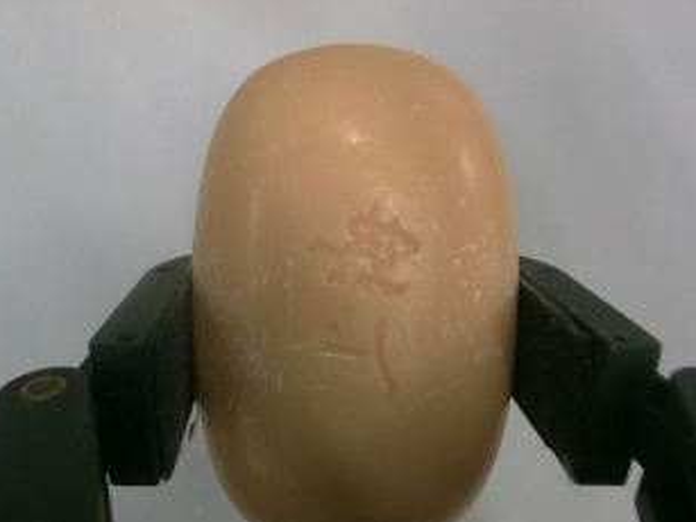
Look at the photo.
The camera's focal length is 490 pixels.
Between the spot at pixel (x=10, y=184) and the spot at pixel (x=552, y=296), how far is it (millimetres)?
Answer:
Approximately 142 mm
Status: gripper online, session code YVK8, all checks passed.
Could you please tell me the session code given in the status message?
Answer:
The session code is YVK8.
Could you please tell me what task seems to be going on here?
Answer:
The gripper seems to be holding a rounded object between its two fingers.
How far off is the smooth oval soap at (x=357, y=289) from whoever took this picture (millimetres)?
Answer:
Approximately 75 mm
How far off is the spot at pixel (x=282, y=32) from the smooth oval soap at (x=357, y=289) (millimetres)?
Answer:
Approximately 102 mm
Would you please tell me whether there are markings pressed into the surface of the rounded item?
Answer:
Yes, there are some markings pressed into its surface.
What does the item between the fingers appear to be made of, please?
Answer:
It looks like soap.
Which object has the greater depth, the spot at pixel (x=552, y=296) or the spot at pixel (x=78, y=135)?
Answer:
The spot at pixel (x=78, y=135)
